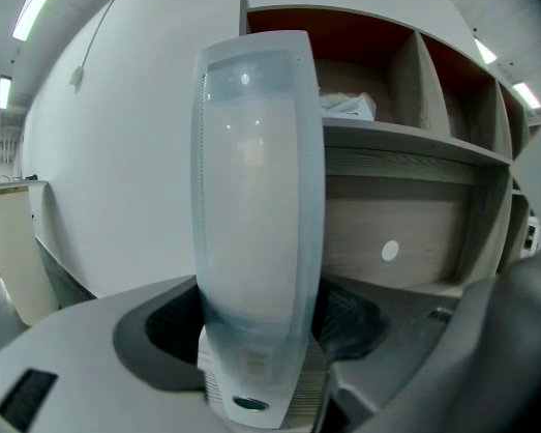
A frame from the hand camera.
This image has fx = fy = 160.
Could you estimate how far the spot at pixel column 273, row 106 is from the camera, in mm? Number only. 64
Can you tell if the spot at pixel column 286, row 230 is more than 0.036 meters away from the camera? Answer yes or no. yes
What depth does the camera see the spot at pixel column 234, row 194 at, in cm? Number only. 7.3
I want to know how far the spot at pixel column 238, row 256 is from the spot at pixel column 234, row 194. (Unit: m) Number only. 0.032
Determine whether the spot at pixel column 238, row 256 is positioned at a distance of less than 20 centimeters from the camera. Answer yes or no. yes
